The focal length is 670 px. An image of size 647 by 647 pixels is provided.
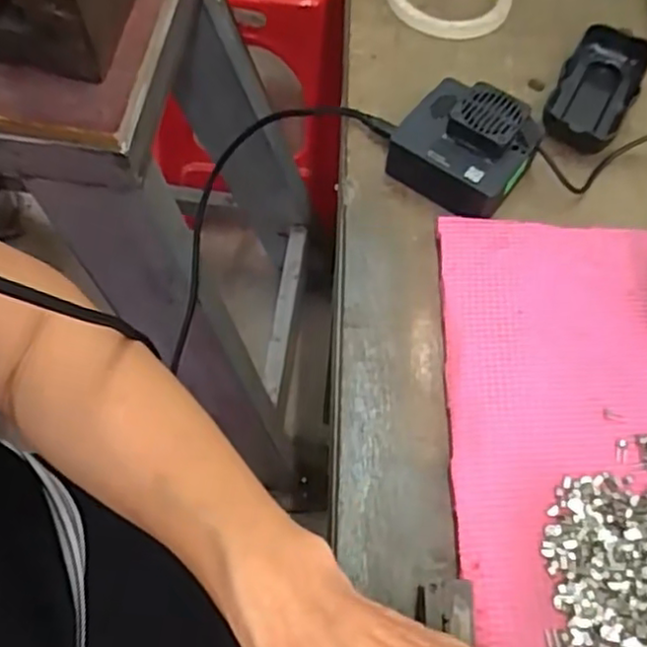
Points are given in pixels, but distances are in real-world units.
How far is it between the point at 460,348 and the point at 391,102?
0.671ft

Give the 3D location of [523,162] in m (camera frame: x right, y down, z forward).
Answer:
(0.125, -0.100, 0.414)

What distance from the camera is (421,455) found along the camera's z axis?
35.9 centimetres

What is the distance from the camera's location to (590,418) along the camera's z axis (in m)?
0.357

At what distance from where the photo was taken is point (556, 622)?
0.309 meters

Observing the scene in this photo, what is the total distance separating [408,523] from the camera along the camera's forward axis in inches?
13.33

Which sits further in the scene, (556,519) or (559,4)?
(559,4)

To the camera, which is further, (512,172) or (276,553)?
(512,172)

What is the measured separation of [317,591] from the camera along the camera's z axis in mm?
266

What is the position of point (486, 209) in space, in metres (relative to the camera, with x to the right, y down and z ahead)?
(0.101, -0.070, 0.409)

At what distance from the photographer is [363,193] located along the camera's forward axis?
1.438 ft

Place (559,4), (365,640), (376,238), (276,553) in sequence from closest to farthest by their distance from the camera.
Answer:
1. (365,640)
2. (276,553)
3. (376,238)
4. (559,4)

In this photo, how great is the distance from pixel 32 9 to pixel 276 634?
0.431 m

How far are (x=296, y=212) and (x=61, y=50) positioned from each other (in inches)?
21.91

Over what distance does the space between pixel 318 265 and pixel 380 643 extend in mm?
983

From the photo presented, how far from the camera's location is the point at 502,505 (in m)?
0.335

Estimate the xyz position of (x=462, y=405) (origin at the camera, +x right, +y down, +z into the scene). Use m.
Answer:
(0.076, 0.045, 0.362)

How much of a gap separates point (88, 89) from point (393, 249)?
10.57 inches

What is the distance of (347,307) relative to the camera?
39.9cm

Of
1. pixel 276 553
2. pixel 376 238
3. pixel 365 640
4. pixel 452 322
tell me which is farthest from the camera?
pixel 376 238

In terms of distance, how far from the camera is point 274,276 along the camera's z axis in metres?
1.173

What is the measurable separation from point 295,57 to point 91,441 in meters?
0.779

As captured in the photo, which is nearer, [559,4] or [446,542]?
[446,542]
